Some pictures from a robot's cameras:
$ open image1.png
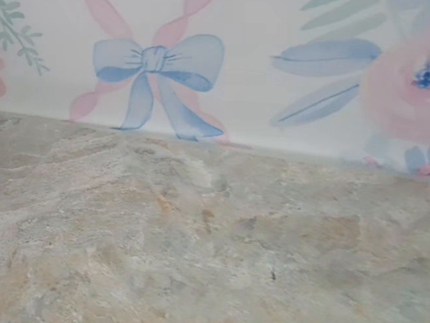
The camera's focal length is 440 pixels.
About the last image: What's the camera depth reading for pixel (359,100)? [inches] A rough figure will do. 22 in.
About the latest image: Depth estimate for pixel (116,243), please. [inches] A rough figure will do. 16 in.
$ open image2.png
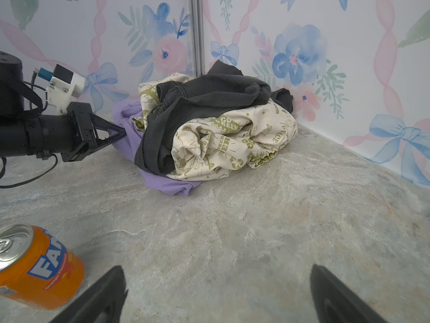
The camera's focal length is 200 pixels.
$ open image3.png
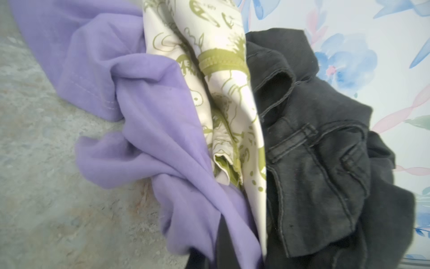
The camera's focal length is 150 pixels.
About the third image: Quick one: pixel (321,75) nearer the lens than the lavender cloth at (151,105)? No.
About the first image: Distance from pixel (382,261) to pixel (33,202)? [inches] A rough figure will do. 12 in.
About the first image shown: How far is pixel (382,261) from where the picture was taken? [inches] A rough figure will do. 18 in.
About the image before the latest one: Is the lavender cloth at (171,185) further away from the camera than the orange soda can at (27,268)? Yes.
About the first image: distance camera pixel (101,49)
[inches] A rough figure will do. 21 in.
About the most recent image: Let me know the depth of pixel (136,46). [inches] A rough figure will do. 6 in.
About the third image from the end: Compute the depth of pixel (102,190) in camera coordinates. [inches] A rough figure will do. 18 in.
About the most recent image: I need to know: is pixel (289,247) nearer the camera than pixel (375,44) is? Yes.
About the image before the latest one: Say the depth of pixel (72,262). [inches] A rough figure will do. 10 in.
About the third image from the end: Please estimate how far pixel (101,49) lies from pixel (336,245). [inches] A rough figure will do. 12 in.
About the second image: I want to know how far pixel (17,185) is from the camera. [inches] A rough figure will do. 16 in.
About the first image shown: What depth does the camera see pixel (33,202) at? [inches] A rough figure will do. 17 in.
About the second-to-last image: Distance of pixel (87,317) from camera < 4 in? Yes.
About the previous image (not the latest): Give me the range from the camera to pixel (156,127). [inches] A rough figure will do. 14 in.
